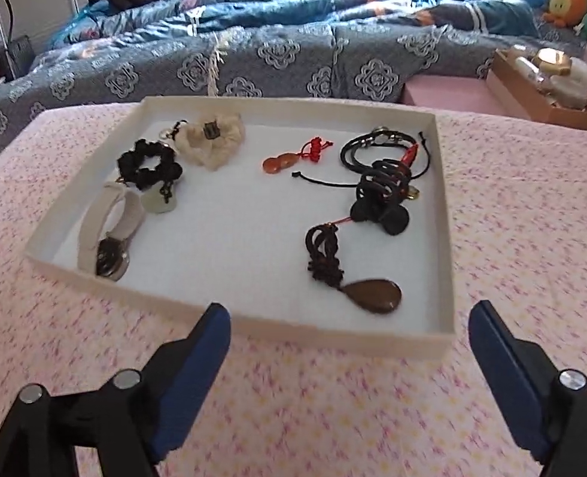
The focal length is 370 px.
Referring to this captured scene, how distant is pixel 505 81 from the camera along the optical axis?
54.7cm

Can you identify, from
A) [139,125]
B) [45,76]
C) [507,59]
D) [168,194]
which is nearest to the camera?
[168,194]

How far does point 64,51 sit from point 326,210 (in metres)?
1.722

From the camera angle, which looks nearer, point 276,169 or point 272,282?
point 272,282

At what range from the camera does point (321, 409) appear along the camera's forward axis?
0.199m

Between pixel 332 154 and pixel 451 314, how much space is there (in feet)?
0.656

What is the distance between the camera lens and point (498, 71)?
56.9 cm

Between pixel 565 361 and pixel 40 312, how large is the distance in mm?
396

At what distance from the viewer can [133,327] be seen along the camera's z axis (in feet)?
0.791

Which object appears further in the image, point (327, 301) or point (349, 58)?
point (349, 58)

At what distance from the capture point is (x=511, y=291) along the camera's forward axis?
233 mm

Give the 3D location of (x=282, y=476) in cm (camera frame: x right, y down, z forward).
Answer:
(-1.1, 13.2, 17.4)

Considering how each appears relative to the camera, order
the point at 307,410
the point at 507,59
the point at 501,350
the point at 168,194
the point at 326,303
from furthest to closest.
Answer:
the point at 507,59 > the point at 168,194 > the point at 326,303 > the point at 307,410 > the point at 501,350

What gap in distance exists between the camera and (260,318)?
8.06 inches

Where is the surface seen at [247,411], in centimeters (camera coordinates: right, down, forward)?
(-3.0, 10.2, 20.1)

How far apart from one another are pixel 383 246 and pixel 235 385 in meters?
0.146

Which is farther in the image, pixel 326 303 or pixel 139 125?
pixel 139 125

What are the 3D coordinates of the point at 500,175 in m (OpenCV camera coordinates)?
(0.202, -0.059, 0.316)

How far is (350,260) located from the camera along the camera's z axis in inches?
10.45

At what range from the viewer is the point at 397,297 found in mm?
230

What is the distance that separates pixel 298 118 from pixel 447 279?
0.232 metres

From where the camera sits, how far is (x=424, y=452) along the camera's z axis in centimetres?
17.4

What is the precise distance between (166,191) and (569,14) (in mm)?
1276
